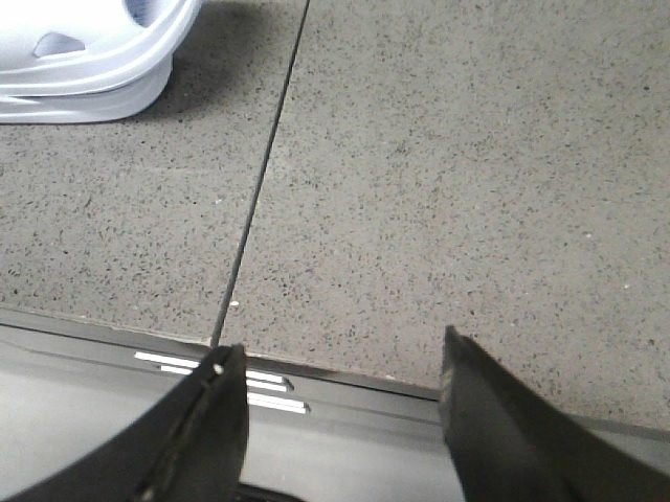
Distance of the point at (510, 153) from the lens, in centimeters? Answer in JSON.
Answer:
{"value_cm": 32.8}
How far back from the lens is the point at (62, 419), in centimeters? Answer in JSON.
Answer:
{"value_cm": 105.2}
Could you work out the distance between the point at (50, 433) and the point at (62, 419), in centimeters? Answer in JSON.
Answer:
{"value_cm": 3.2}
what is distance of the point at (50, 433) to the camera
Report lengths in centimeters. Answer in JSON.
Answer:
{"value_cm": 104.3}
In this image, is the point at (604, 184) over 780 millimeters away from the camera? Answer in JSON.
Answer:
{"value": false}
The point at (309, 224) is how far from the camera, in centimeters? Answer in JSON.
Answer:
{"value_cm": 31.3}
